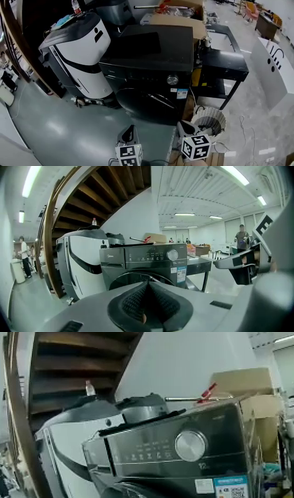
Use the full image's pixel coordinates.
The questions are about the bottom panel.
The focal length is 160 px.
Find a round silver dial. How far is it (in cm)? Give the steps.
Pixel: (189, 445)
Opposite edges: (174, 446), (206, 446)
Size in pixels = 206 - 174 = 32 px
True size: about 7.0 cm
Distance from the camera = focal length * true size / size in pixels = 160 * 7.0 / 32 = 35.0 cm
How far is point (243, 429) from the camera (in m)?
0.284
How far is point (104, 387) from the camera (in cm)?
228.2
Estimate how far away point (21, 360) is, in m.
1.753
